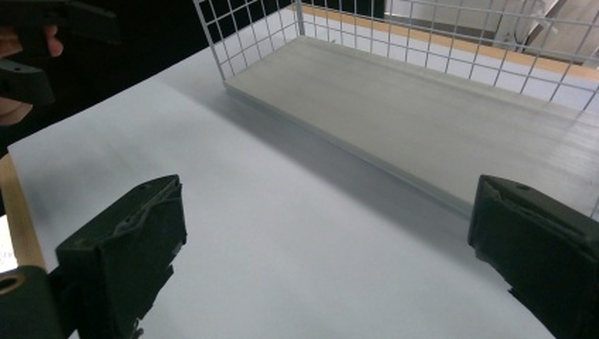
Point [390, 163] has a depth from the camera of 27 centimeters.
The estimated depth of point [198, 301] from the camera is 23 centimeters.
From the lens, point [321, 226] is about 25 centimeters away.
